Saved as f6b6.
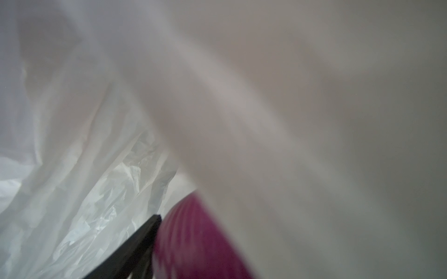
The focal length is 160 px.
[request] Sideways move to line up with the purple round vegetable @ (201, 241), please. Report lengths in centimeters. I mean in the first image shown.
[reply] left: 1.1 cm
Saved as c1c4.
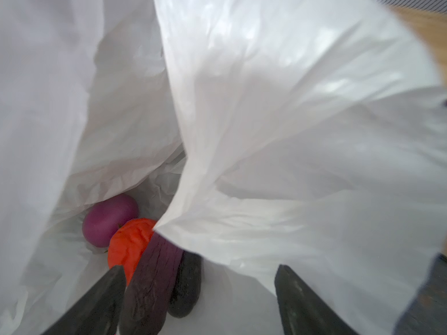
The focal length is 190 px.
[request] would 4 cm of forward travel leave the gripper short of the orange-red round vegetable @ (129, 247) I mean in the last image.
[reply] yes
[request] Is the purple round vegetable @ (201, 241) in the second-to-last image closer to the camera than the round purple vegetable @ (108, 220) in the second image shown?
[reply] yes
